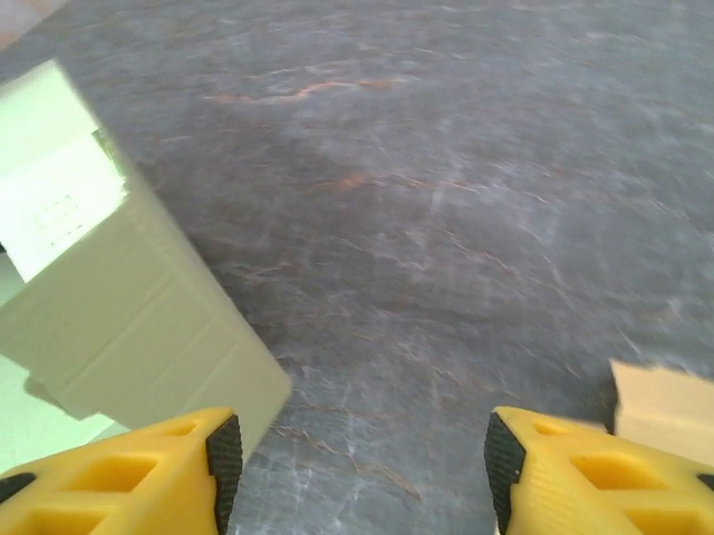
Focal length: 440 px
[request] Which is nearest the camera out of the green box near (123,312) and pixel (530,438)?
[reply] pixel (530,438)
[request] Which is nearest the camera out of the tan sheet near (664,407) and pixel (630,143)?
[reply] the tan sheet near (664,407)
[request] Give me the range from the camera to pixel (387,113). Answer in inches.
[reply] 12.7 inches
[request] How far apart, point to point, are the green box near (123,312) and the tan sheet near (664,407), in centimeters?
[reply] 19.0 centimeters
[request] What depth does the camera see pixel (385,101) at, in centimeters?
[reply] 33.0 centimeters
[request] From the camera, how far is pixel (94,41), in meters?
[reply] 0.494 meters
